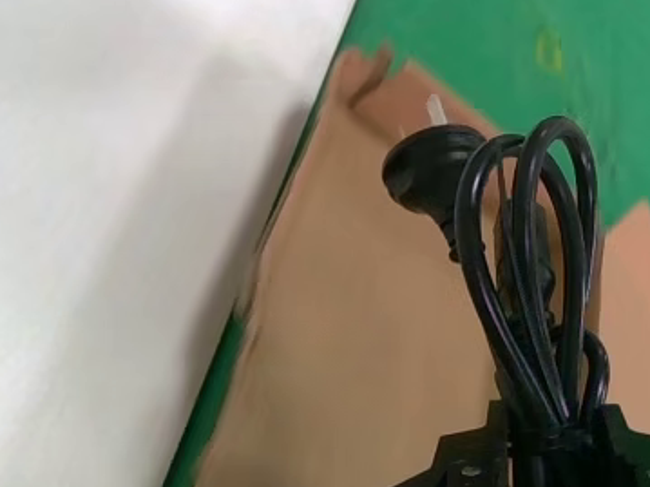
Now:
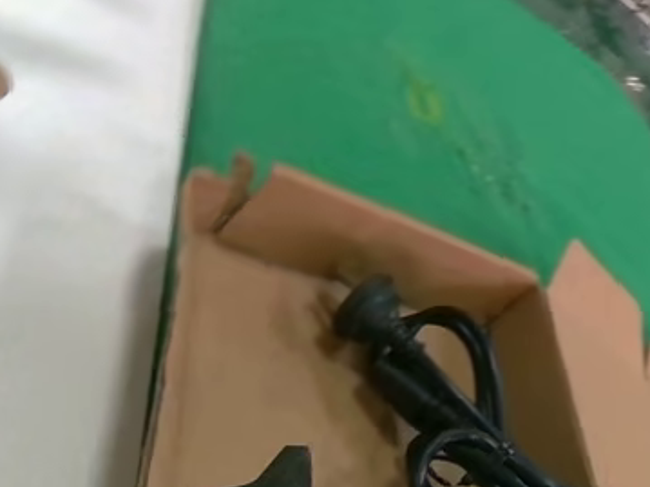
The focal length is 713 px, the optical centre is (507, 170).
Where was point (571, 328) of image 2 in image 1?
[617, 273]
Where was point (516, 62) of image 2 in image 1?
[649, 41]
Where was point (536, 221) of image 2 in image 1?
[621, 184]
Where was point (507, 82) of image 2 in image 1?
[634, 57]
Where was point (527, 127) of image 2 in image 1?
[640, 101]
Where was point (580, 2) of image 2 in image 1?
out of view
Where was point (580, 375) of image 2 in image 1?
[612, 311]
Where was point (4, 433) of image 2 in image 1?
[176, 195]
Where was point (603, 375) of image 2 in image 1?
[635, 322]
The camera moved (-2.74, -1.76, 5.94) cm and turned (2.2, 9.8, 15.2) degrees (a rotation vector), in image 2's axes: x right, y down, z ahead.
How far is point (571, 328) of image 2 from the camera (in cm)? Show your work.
Same point in image 1: (617, 273)
Lens distortion: small
Without the rotation = (617, 273) rotated by (-2.2, -9.8, -15.2) degrees = (522, 283)
Parallax in x = 522 - 571 = -49 px
Pixels from centre = 522 - 507 = 15 px
Depth = (focal length * move right - pixels from centre * move ahead) / parallax = (713 * (-2.74) - 15 * 5.94) / (-49) = (-1953.62 - 89.1) / (-49) = -2042.72 / (-49) = 41.7 cm
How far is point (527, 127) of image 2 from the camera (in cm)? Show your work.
Same point in image 1: (640, 101)
Lens distortion: small
Without the rotation = (640, 101) rotated by (-2.2, -9.8, -15.2) degrees = (499, 113)
Parallax in x = 499 - 527 = -28 px
Pixels from centre = 499 - 507 = -8 px
Depth = (focal length * move right - pixels from centre * move ahead) / parallax = (713 * (-2.74) - (-8) * 5.94) / (-28) = (-1953.62 - (-47.52)) / (-28) = -1906.1 / (-28) = 68.1 cm
